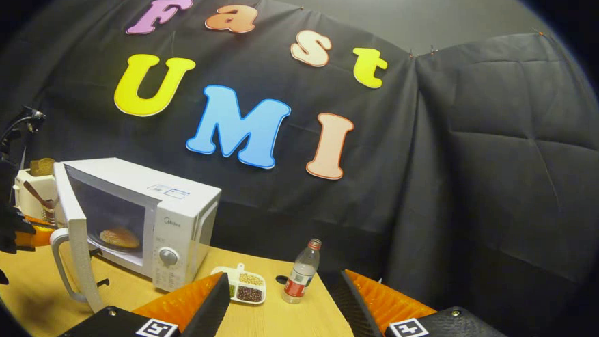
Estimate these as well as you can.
- Relative to the camera, is the spot at (460, 199) nearer than the food at (119, 237)? Reply YES or NO.
- NO.
- Say how far the spot at (237, 98) is from the food at (119, 237). Report lengths in mm. A rough figure will do.
- Roughly 678mm.
- Please report the distance between the lens and the spot at (210, 115). Report lengths in mm. A rough figure will do.
- Roughly 769mm.
- From the camera, how far is the spot at (239, 44), in mm? A rough figure will do.
- Roughly 793mm.
- How far is the spot at (240, 97) from me, looking through this camera, in mm? A rough figure will do.
- Roughly 798mm.
- Give the depth of the spot at (316, 106) relative to the camera. Report lengths in mm. A rough figure will do.
- Roughly 868mm.
